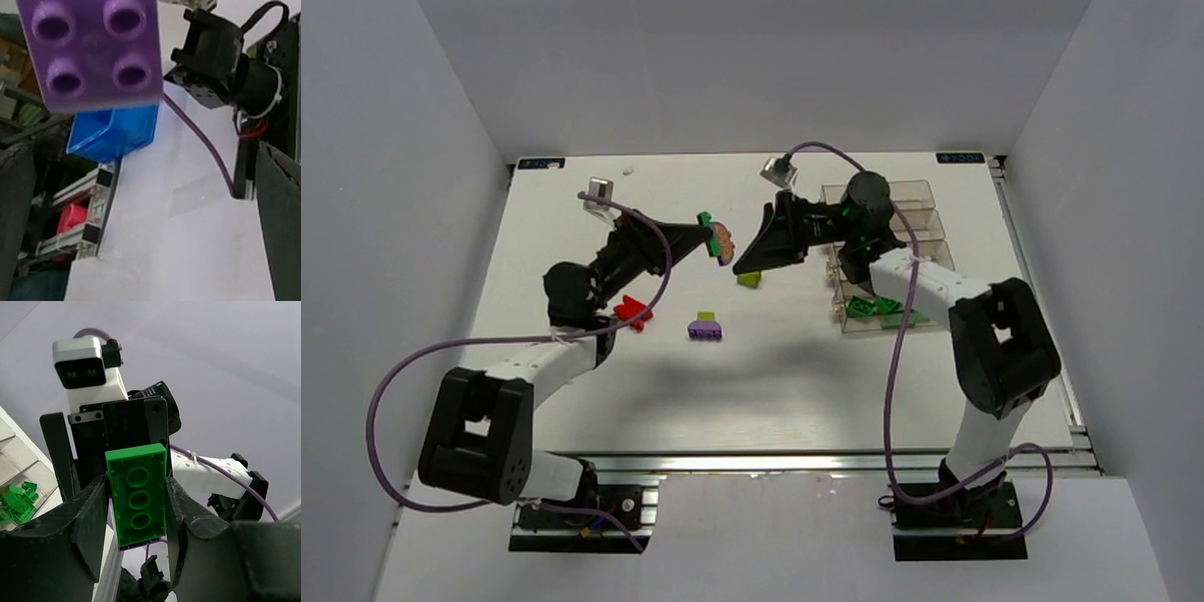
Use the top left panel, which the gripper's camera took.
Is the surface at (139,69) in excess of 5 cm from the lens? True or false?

True

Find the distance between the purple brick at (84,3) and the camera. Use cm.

Its depth is about 11.2 cm.

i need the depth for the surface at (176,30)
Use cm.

Roughly 49.8 cm from the viewpoint.

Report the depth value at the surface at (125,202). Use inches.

About 34.8 in from the camera.

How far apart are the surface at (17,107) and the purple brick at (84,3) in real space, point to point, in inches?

145.3 in or so.

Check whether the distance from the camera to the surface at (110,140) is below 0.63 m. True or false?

False

